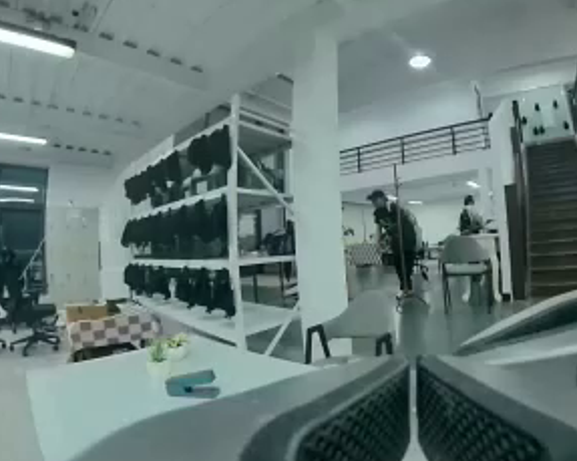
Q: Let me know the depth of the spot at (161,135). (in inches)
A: Roughly 187 inches
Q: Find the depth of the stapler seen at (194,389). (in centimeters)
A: Roughly 74 centimeters
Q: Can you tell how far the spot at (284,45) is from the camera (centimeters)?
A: Roughly 251 centimeters
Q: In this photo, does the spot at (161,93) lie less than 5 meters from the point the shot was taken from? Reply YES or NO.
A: YES
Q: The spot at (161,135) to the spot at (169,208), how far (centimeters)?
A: Roughly 282 centimeters
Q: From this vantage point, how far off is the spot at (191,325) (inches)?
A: Roughly 89 inches
